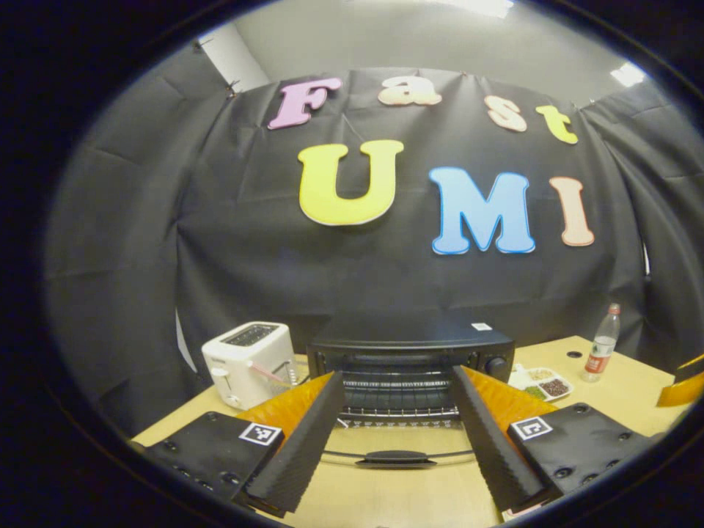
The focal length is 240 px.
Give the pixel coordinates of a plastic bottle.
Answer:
[602,345]

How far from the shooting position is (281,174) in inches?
28.98

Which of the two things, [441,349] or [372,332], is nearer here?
[441,349]

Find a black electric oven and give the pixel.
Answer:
(411,359)

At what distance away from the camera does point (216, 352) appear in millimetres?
373

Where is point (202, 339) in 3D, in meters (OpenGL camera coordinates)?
(-0.598, -0.318, -0.740)

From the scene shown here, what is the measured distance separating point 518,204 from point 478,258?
0.891 feet

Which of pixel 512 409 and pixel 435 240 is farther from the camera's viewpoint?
pixel 435 240

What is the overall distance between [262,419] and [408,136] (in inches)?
34.44

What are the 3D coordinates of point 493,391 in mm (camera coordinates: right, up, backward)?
(71, -77, -90)

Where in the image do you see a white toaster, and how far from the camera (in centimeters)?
(249, 364), 37.2 centimeters

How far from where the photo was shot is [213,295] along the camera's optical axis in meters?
0.752

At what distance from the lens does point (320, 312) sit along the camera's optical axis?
2.317 feet

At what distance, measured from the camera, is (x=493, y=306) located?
0.615m

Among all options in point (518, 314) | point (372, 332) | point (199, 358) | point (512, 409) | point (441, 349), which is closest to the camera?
point (512, 409)

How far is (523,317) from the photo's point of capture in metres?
0.594

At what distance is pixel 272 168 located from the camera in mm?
748

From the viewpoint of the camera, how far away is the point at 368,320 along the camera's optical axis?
1.594ft

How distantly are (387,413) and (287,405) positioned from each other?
333 millimetres

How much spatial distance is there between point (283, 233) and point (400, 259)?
37.5 centimetres
